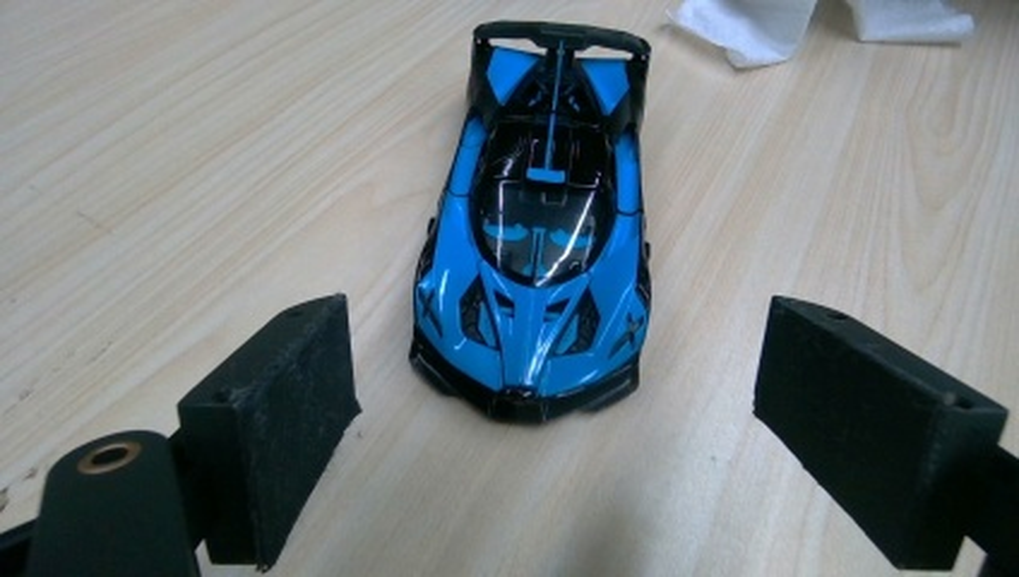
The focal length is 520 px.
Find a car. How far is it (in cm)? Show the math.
Pixel: (532, 277)
Edge pixels: (438, 215), (641, 229)
Size in pixels = √((641 − 438)² + (229 − 215)²) = 203 px
True size ≈ 6.2 cm
Depth = focal length × true size / size in pixels = 520 × 6.2 / 203 = 15.9 cm
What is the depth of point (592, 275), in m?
0.150
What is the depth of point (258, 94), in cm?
22.6
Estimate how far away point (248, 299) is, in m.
0.168
